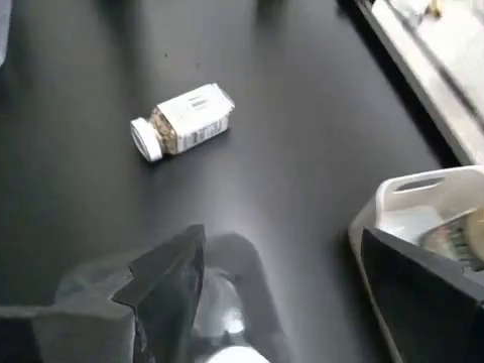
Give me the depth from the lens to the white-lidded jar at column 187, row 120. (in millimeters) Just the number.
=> 339
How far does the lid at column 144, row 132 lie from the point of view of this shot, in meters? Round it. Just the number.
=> 0.34
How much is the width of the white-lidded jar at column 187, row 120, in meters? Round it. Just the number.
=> 0.05
